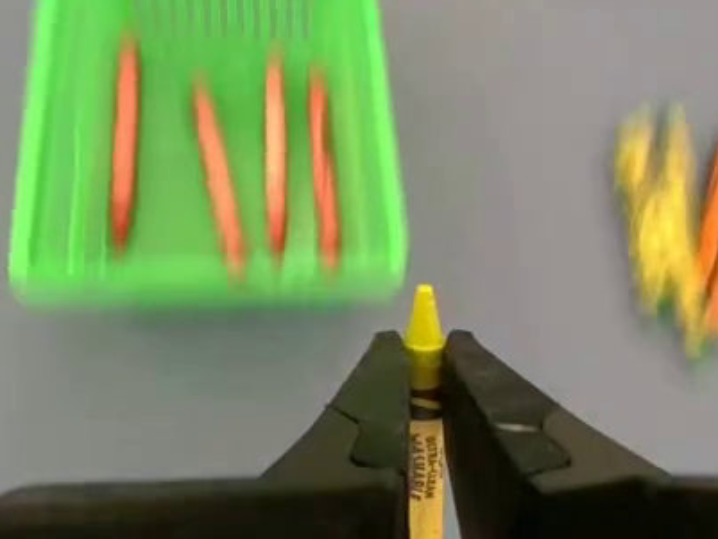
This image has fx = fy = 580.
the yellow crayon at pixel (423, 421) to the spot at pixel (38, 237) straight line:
12.6 cm.
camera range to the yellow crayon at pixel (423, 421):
9.5 cm.
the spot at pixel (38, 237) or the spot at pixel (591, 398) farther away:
The spot at pixel (591, 398).
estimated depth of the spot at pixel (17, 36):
24.7 cm.
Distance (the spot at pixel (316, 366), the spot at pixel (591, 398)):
11.1 cm.
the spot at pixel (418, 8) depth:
28.6 cm.
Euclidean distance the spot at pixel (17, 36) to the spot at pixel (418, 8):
18.1 cm.
